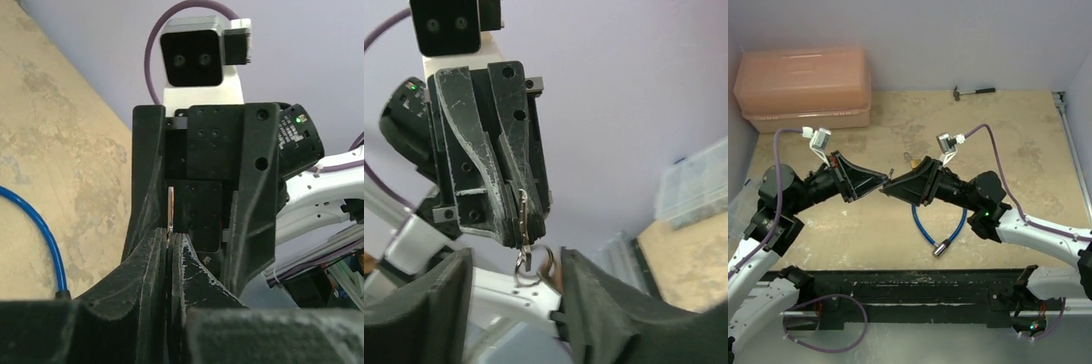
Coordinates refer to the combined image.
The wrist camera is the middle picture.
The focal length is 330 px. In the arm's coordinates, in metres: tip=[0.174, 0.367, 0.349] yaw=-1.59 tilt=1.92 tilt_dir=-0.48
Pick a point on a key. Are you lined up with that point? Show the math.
Key: at (522, 208)
Where the gripper would land if lowered vertically: (517, 244)
Error right in the image ≈ 0.016 m
Error up in the image ≈ -0.005 m (measured in the arm's xy plane; from this camera angle, the point appears above the landing spot)
Image right, in the arm's axes = (cos(yaw), sin(yaw)) = (cos(-1.59), sin(-1.59)) = (-0.019, -1.000)
Image up, in the arm's axes = (-sin(yaw), cos(yaw)) = (1.000, -0.019)
Move = error right * image right + error up * image up = 0.016 * (-0.019, -1.000) + (-0.005) * (1.000, -0.019) = (-0.005, -0.016) m
New position = tip + move = (0.174, 0.367) + (-0.005, -0.016) = (0.169, 0.351) m
Distance to move = sqrt((-0.005)^2 + (-0.016)^2) = 0.017 m
Lined up (within 0.02 m)? 0.017 < 0.02, so yes
